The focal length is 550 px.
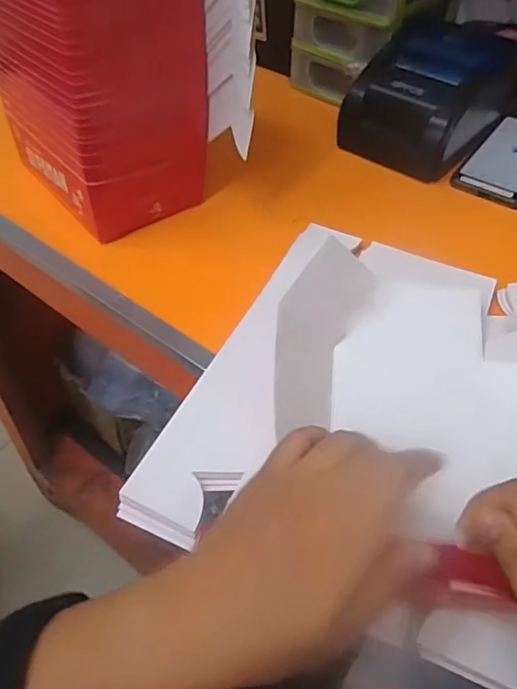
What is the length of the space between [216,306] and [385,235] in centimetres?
17.1

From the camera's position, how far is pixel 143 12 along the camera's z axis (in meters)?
0.387

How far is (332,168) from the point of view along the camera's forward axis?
1.896ft

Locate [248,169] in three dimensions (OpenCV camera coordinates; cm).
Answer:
(-1.0, -18.6, 57.3)

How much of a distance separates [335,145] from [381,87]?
0.271 feet

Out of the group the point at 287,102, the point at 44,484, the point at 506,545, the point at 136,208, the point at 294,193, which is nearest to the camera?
the point at 506,545

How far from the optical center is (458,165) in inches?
22.27

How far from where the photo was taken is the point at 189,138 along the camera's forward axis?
1.544ft

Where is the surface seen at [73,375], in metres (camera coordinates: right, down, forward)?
(-0.345, 0.056, 1.048)

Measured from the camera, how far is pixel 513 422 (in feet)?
1.308

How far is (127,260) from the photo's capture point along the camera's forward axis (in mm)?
487

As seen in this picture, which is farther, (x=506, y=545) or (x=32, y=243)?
(x=32, y=243)

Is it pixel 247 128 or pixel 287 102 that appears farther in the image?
pixel 287 102

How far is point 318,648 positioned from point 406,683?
81.1cm

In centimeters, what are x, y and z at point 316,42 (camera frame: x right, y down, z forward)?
(7.1, -37.1, 64.7)

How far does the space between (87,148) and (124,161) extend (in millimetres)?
32

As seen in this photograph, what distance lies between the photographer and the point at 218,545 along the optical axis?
0.824 ft

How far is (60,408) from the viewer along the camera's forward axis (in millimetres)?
1134

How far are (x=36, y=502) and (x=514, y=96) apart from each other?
1.194m

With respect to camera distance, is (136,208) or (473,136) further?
(473,136)

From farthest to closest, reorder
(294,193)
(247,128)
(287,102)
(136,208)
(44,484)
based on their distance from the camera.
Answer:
(44,484), (287,102), (294,193), (136,208), (247,128)

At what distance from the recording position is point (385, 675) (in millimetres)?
894

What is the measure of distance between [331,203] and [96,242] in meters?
0.228
